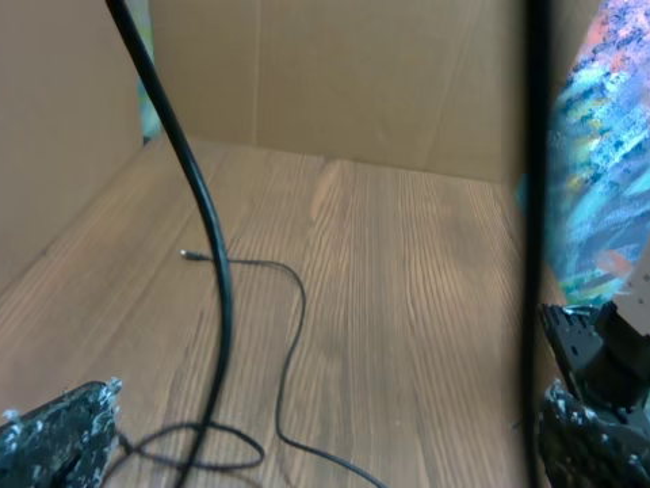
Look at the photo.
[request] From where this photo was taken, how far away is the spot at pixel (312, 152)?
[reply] Around 979 mm
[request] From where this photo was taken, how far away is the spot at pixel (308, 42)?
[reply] Around 834 mm
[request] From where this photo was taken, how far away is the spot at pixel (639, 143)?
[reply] Around 862 mm
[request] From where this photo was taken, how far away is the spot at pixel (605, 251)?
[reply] Around 1012 mm
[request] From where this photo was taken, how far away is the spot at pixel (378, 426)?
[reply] Around 489 mm
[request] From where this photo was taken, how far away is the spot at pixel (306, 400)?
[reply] Around 503 mm
